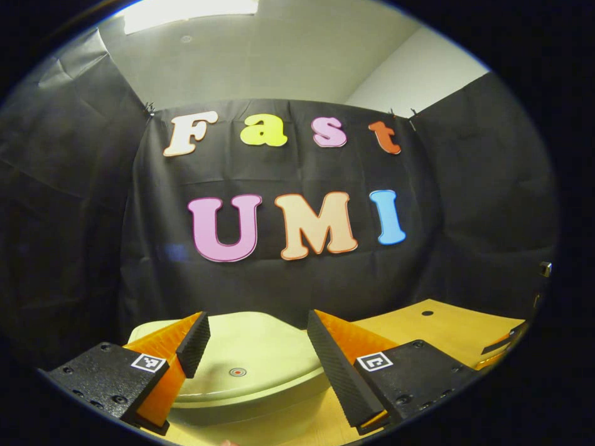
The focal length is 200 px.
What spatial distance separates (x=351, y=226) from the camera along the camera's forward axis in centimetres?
83.0

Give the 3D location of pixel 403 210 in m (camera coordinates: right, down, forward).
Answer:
(0.533, -0.070, 0.884)

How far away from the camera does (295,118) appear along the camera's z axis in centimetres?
88.0

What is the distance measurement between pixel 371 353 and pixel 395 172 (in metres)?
1.036

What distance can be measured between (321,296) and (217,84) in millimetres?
2178

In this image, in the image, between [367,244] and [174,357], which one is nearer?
[174,357]

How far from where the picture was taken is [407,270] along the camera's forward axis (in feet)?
2.736

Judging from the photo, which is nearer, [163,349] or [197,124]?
[163,349]

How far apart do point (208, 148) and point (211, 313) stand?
79.4 centimetres

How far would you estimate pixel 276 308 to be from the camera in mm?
713

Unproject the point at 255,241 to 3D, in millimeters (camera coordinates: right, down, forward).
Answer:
(-161, 82, 742)

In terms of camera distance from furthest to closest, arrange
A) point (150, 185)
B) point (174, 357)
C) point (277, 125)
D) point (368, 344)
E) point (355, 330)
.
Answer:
point (277, 125) > point (150, 185) > point (355, 330) > point (368, 344) > point (174, 357)

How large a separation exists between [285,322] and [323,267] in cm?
29.7

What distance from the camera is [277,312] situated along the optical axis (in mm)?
711

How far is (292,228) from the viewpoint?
0.781 metres

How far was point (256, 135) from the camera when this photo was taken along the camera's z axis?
81.0 cm

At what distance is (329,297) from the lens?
761 mm

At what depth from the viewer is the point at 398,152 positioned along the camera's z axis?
0.955 metres

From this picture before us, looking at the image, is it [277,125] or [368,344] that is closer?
[368,344]

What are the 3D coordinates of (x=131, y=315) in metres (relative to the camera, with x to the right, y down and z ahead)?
(-0.672, 0.457, 0.524)

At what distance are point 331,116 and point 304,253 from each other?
0.819 meters

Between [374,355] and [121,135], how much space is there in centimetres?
97.5

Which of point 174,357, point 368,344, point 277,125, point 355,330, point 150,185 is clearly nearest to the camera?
point 174,357
